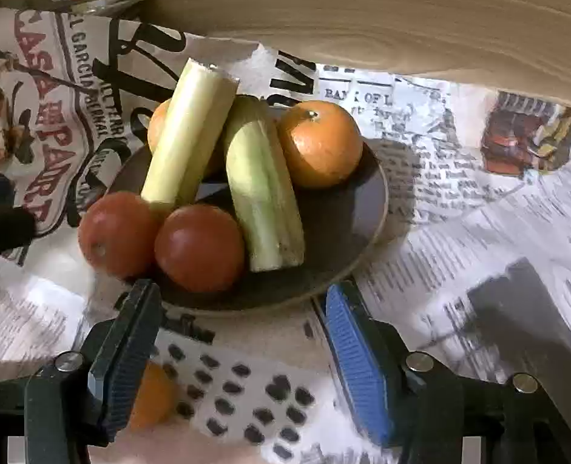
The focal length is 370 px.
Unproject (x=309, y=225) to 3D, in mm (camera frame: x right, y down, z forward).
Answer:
(15, -4, 236)

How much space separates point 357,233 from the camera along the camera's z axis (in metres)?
0.22

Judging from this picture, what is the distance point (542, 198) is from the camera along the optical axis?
0.25 meters

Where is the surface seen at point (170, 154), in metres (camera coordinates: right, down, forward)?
(-0.067, -0.045, 0.207)

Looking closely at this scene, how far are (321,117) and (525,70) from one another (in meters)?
0.20

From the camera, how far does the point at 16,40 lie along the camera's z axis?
239mm

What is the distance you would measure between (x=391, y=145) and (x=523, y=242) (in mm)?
138

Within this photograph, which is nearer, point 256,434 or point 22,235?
point 22,235

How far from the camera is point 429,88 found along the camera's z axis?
296mm

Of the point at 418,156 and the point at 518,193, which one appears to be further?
the point at 418,156

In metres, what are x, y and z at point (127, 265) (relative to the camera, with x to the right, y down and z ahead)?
(-0.082, 0.019, 0.184)

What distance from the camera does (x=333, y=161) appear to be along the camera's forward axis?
0.758 feet

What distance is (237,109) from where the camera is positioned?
0.22 metres

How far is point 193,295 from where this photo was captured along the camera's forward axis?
193 mm

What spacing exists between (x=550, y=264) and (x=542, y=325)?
0.149ft

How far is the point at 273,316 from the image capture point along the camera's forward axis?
0.662 feet

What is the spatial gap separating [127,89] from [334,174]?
0.19 m

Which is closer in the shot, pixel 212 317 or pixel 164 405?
pixel 164 405

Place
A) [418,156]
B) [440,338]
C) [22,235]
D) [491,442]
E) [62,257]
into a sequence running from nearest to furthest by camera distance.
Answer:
[491,442] < [22,235] < [440,338] < [62,257] < [418,156]

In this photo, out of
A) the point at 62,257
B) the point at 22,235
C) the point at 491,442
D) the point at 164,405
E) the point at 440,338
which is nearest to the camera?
the point at 491,442

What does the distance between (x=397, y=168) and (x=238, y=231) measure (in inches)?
6.15

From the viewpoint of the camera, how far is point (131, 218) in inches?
7.10

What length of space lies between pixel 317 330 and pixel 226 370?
52mm
